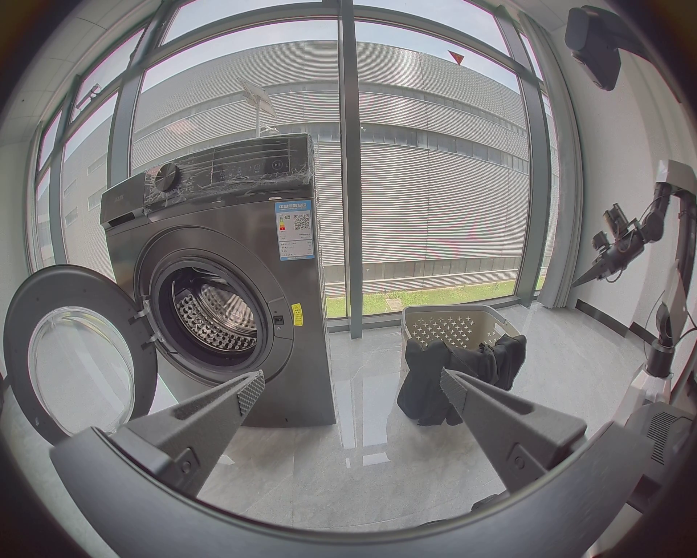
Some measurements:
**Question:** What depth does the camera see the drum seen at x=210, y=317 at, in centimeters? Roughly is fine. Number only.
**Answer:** 56

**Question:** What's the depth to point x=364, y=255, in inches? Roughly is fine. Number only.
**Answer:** 41

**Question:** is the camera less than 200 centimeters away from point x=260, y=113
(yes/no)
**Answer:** Yes

